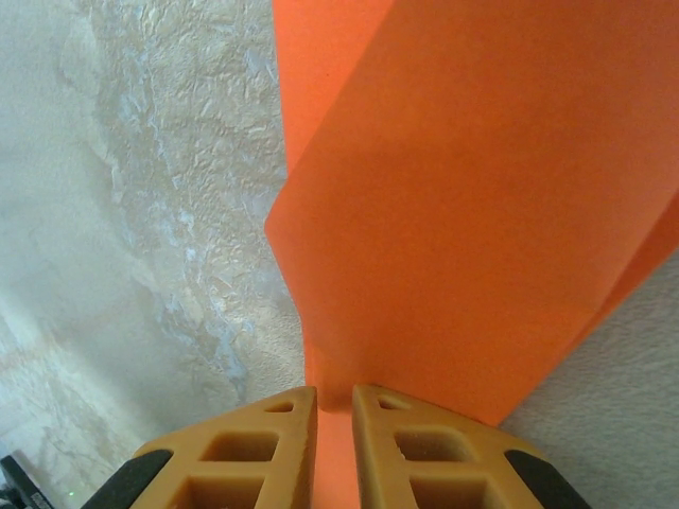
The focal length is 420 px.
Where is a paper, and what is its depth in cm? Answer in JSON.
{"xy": [455, 212], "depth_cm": 6.8}
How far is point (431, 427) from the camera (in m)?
0.072
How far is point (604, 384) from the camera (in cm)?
6.1
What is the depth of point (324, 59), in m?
0.071
